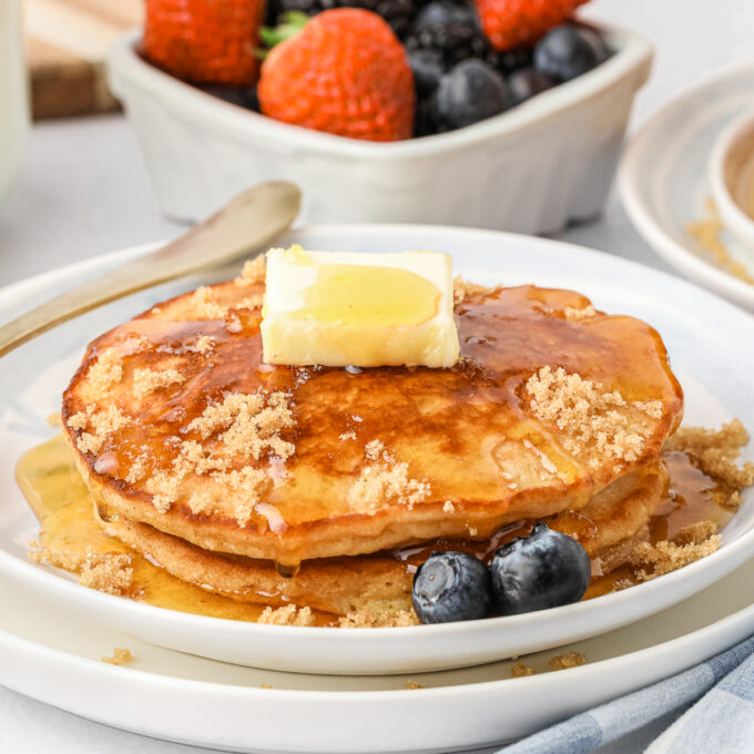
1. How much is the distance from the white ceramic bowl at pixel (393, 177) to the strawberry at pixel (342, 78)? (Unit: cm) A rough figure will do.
3 cm
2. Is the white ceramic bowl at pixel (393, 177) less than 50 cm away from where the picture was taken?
Yes
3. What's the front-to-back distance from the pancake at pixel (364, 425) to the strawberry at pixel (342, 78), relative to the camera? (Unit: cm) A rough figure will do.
12 cm
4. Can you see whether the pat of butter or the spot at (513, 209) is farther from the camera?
The spot at (513, 209)
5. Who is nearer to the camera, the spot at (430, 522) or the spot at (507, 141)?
The spot at (430, 522)
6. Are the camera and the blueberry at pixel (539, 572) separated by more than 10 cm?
Yes
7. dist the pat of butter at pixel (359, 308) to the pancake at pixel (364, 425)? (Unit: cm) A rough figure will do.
2 cm
